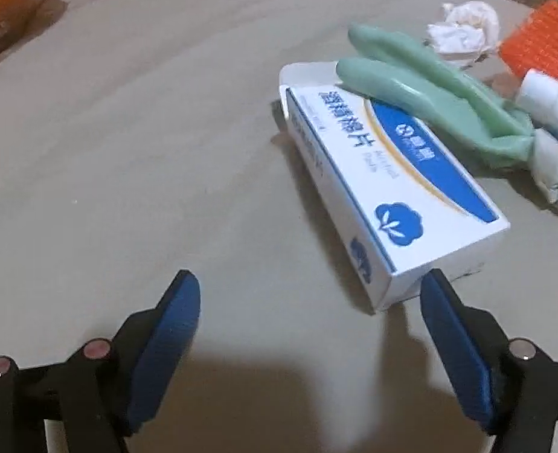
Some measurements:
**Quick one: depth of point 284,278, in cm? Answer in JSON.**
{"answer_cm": 14.7}

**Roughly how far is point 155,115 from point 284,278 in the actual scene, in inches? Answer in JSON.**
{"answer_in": 5.4}

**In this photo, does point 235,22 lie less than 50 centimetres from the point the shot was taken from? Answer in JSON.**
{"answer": true}

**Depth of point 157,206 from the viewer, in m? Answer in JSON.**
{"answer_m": 0.172}

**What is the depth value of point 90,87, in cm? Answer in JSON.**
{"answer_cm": 24.8}

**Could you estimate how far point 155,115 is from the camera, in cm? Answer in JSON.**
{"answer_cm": 21.6}

